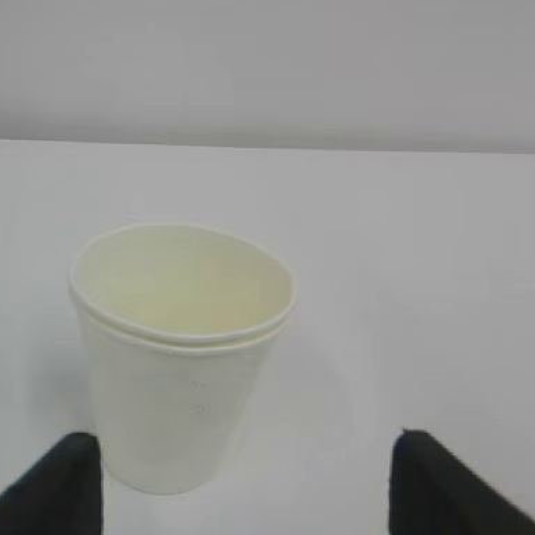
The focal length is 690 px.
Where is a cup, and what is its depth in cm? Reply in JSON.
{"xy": [182, 304], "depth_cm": 27.3}
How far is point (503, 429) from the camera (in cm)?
31.9
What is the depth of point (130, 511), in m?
0.25
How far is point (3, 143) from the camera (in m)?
0.47
